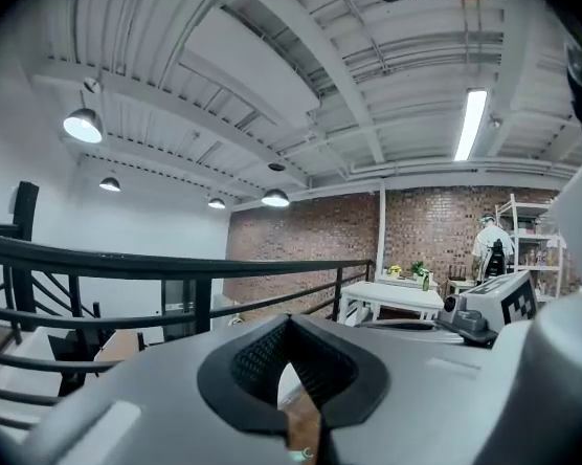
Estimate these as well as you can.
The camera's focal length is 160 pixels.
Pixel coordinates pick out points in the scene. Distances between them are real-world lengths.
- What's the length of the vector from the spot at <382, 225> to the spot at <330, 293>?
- Close to 176.2 cm.
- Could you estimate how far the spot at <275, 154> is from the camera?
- The camera is 294.9 cm from the spot at <275, 154>.
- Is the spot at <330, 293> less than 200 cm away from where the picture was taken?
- nope
